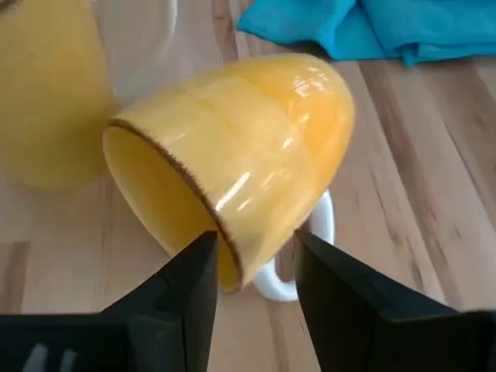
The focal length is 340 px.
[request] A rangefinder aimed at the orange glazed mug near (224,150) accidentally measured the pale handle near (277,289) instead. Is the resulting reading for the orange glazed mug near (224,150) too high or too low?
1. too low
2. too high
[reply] 2
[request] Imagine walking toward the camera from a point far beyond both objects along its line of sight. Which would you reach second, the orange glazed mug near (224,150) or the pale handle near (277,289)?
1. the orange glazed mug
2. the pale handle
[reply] 1
